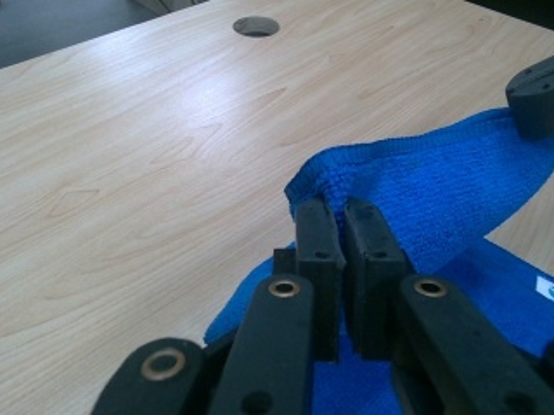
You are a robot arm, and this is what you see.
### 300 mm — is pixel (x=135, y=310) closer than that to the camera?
yes

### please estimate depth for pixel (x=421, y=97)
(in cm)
roughly 31.8 cm

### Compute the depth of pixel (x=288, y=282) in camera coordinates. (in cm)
roughly 7.1 cm

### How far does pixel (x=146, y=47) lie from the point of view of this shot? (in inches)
roughly 14.3 in

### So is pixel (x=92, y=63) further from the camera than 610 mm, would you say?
no

